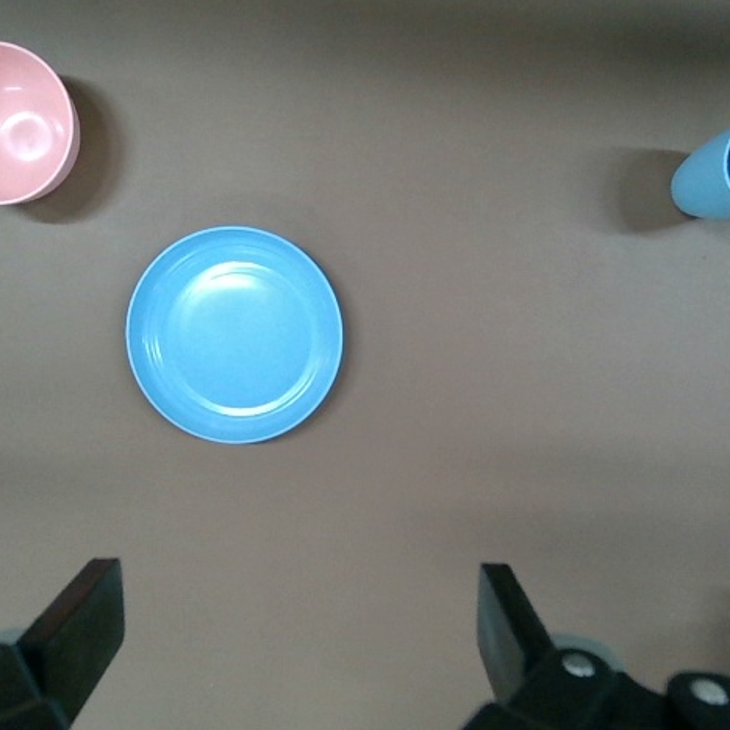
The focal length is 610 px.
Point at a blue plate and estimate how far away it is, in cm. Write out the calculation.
Position in the image: (233, 335)
Edge pixels: (125, 336), (344, 336)
Apparent size = 344 - 125 = 219 px
Real size ≈ 20.1 cm
Depth = focal length × real size / apparent size = 610 × 20.1 / 219 = 56.0 cm
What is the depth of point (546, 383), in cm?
57.3
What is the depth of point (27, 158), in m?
0.556
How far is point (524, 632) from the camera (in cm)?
11.7
